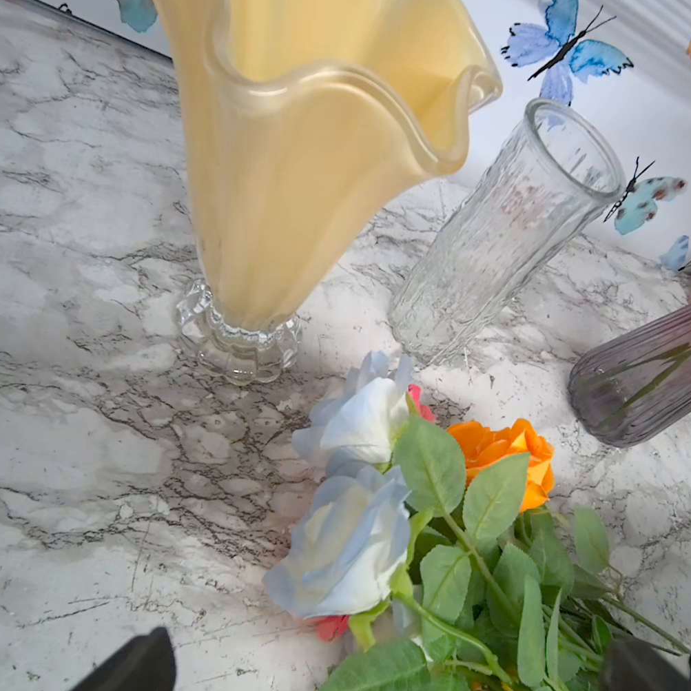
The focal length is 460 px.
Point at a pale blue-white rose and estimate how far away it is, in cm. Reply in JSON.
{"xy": [359, 419], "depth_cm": 25.5}
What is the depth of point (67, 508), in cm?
25.8
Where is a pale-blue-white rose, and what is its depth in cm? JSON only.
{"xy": [331, 576], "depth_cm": 21.0}
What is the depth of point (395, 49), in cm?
21.9
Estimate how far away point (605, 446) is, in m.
0.471
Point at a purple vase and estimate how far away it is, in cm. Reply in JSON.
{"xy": [643, 379], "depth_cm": 41.3}
